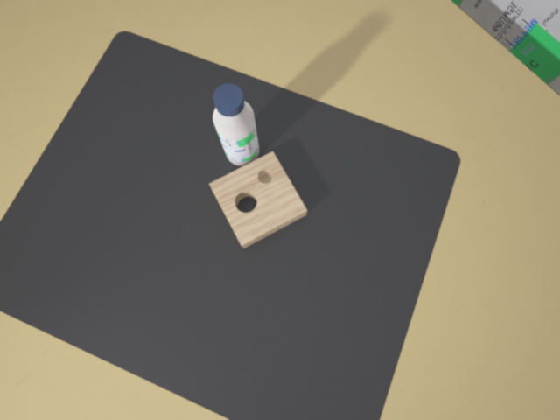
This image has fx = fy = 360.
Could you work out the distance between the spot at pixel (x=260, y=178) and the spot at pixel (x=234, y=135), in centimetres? approx. 8.1 centimetres
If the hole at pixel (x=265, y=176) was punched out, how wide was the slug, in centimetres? approx. 1.8 centimetres
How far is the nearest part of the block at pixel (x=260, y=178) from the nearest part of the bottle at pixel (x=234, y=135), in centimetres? approx. 0.8 centimetres
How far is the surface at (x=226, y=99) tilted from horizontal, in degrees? approx. 0°
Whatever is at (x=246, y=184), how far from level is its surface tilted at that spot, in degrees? approx. 0°
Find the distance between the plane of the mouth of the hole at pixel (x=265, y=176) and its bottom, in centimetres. approx. 0.8 centimetres
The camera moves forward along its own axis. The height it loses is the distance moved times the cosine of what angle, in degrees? approx. 14°
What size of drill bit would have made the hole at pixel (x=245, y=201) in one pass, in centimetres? approx. 2.7 centimetres
